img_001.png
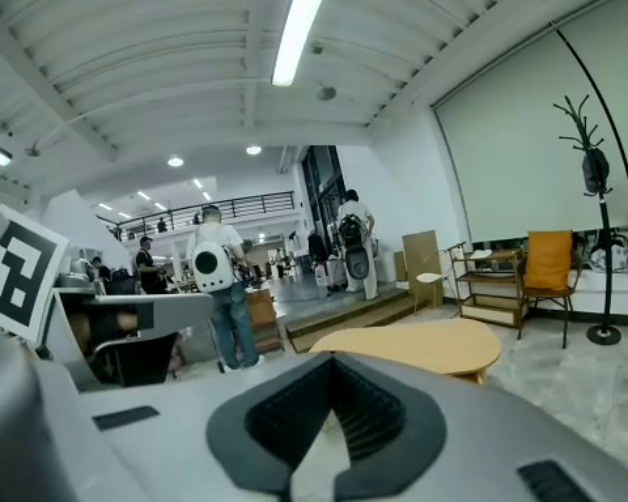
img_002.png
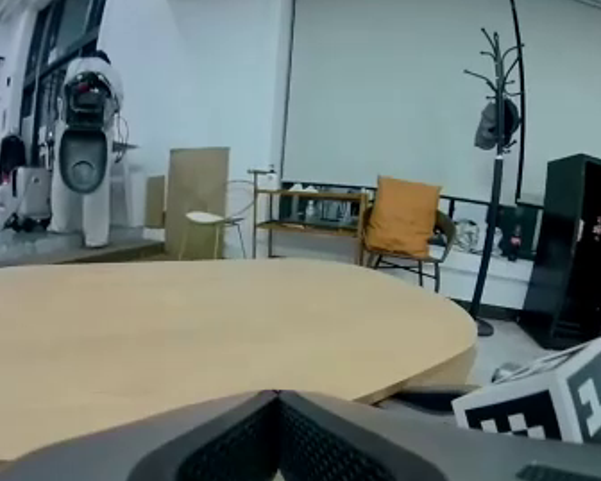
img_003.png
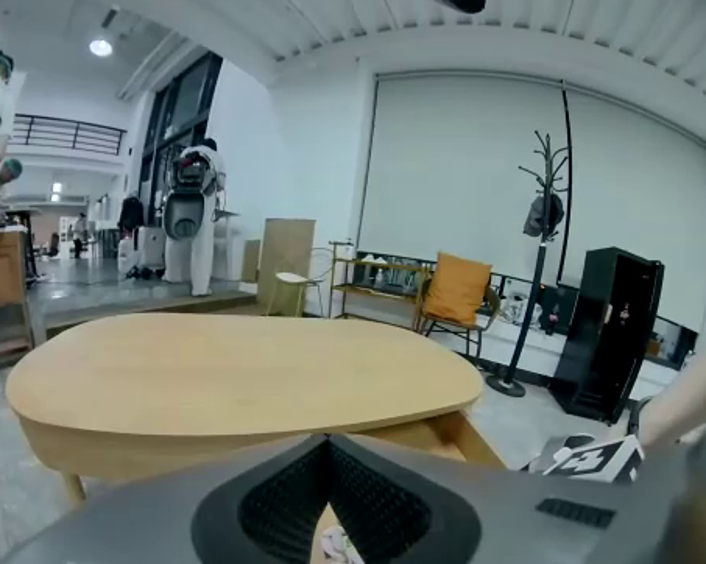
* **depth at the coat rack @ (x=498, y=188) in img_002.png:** 4.5 ft
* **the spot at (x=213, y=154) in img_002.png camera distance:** 6.9 ft
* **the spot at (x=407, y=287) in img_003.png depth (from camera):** 7.2 ft
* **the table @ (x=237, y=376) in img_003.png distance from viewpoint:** 1.1 ft
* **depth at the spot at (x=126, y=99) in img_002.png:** 7.7 ft
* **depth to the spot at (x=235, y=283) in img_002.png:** 1.6 ft
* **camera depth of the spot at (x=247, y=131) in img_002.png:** 6.6 ft
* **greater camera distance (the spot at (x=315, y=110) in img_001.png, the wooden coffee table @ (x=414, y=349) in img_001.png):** the spot at (x=315, y=110) in img_001.png
